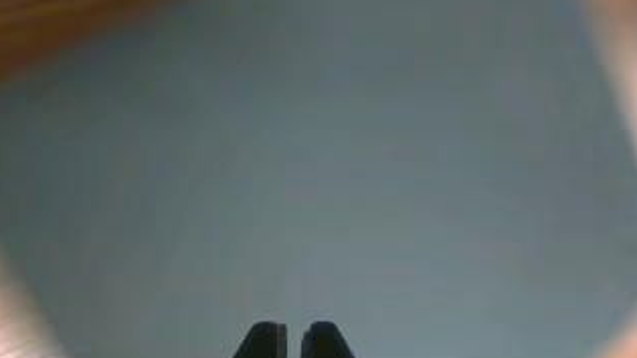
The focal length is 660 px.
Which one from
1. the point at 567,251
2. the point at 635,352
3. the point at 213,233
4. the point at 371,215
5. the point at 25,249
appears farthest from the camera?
the point at 635,352

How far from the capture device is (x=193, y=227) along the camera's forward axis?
0.167 meters

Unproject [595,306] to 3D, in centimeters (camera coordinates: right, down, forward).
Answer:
(9.6, 4.4, 23.7)

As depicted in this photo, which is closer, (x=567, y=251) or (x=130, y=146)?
(x=130, y=146)

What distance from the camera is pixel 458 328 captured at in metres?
0.210

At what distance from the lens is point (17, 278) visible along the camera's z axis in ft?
0.492

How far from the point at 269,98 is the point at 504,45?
83mm

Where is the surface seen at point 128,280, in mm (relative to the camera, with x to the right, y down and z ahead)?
(-47, 25, 161)

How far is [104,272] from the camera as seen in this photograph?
0.158m

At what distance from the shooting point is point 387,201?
0.194 m

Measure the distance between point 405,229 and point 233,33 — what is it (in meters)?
0.077

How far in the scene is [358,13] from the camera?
7.23 inches

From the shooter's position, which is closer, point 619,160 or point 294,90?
point 294,90

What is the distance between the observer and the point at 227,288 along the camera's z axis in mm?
174

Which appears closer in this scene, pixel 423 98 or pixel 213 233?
pixel 213 233

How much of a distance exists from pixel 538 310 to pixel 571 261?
21 mm

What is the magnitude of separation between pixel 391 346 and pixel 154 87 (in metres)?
0.102

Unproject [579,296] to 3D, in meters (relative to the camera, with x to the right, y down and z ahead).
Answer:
(0.089, 0.040, 0.232)

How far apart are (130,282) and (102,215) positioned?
18mm

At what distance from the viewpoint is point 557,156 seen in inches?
8.75

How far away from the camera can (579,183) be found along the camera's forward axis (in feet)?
0.749

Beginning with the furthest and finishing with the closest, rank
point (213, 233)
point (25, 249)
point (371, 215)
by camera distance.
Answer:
point (371, 215), point (213, 233), point (25, 249)

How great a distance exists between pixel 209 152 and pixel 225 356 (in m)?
0.054
